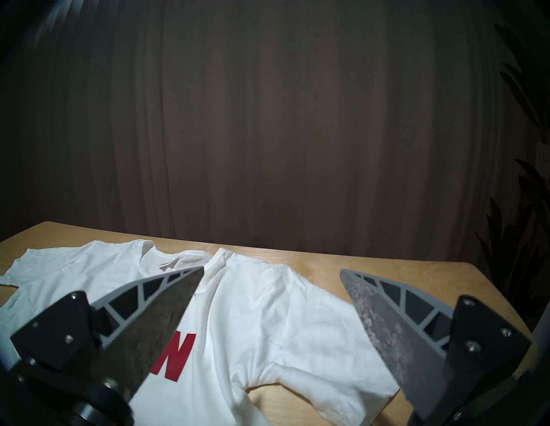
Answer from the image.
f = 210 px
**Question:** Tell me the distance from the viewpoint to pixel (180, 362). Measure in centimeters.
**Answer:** about 19.1 centimeters

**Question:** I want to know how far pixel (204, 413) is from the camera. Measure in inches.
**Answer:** about 5.7 inches

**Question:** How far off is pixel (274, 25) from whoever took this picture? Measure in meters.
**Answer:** about 0.784 meters

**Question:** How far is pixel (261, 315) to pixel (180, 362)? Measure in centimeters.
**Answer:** about 10.5 centimeters

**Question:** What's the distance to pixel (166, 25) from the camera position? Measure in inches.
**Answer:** about 32.9 inches

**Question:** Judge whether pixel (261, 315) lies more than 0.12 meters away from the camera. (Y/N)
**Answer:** Y

